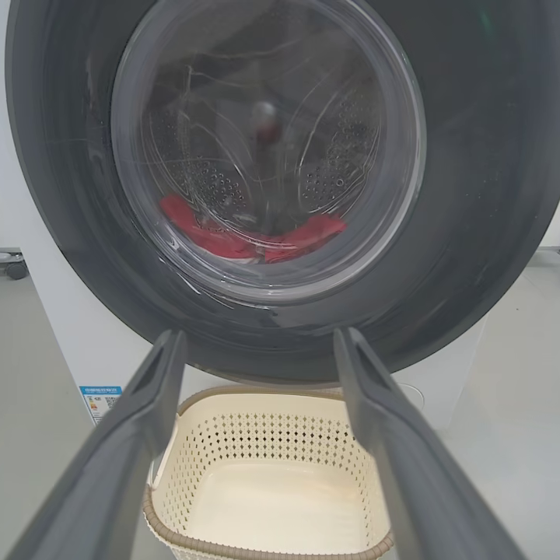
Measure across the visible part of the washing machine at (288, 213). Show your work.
Physical span ≈ 50.3 cm
Edge pixels: (14, 213), (552, 213)
Span in pixels = 552 - 14 = 538 px
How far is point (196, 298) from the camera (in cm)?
42.2
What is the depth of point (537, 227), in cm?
29.0
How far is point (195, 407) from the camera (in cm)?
50.3
